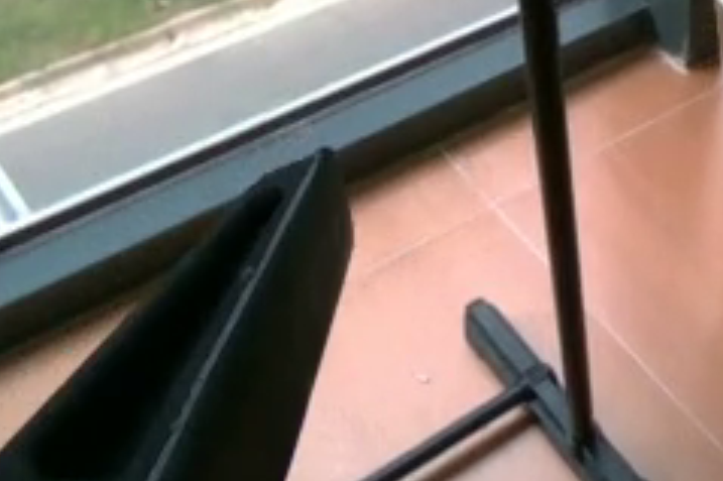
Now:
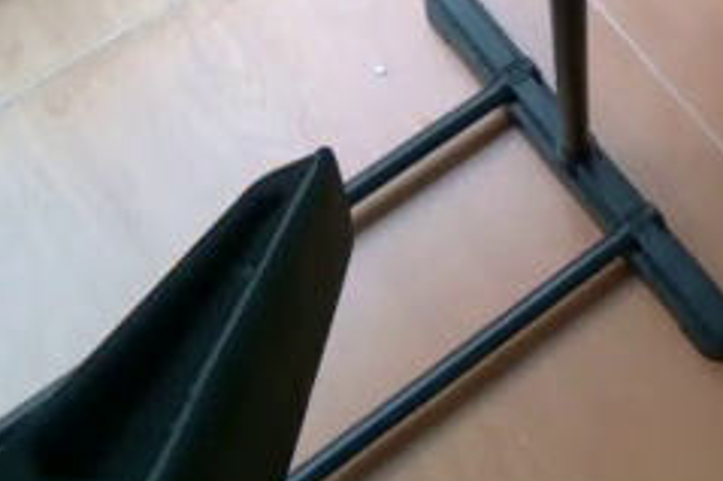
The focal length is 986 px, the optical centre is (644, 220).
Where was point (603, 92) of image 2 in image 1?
[607, 389]
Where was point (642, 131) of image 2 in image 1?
[643, 427]
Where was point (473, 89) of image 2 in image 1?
[499, 389]
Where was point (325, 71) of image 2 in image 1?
[378, 380]
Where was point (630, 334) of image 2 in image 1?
out of view
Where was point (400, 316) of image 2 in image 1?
out of view
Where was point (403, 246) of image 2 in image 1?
out of view
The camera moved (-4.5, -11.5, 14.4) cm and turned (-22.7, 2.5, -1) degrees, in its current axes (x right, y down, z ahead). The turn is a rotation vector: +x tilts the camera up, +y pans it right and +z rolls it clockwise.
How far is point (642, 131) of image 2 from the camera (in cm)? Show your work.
Same point in image 1: (643, 427)
Lens distortion: small
With the camera's turn undone = (643, 427) rotated by (22.7, -2.5, 1) degrees = (599, 31)
Parallax in y = 31 - 131 = -100 px
Pixels from centre = 31 - 220 = -189 px
Depth = (focal length · move down - pixels from centre · move ahead) / parallax = (986 · (-11.5) - (-189) · 14.4) / (-100) = (-11339 - (-2721.6)) / (-100) = -8617.4 / (-100) = 86.2 cm
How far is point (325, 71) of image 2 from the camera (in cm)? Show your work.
Same point in image 1: (378, 380)
Lens distortion: small
With the camera's turn undone = (378, 380) rotated by (22.7, -2.5, 1) degrees = (327, -22)
Parallax in y = -22 - 71 = -93 px
Pixels from centre = -22 - 220 = -242 px
Depth = (focal length · move down - pixels from centre · move ahead) / parallax = (986 · (-11.5) - (-242) · 14.4) / (-93) = (-11339 - (-3484.8)) / (-93) = -7854.2 / (-93) = 84.5 cm
